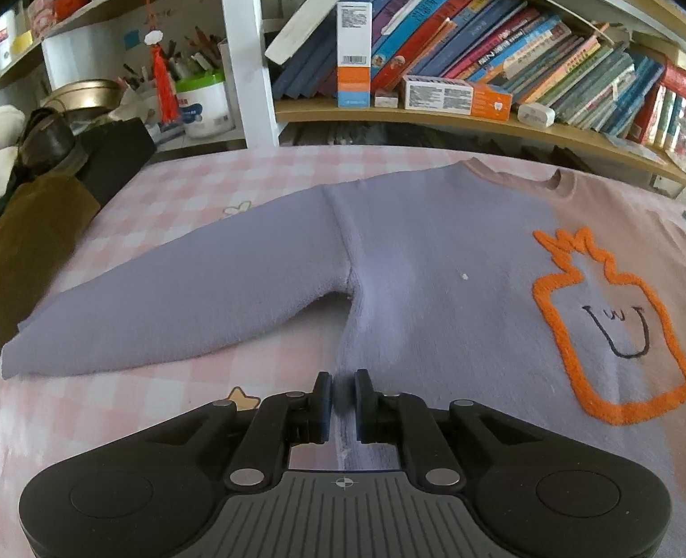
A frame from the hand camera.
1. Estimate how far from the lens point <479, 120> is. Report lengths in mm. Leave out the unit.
378
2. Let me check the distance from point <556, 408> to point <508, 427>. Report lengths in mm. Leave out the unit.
106
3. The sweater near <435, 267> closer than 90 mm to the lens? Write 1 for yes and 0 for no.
0
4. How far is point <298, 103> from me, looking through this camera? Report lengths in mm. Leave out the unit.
420
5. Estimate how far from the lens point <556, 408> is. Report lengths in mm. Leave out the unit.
145
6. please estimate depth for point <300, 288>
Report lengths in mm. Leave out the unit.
207
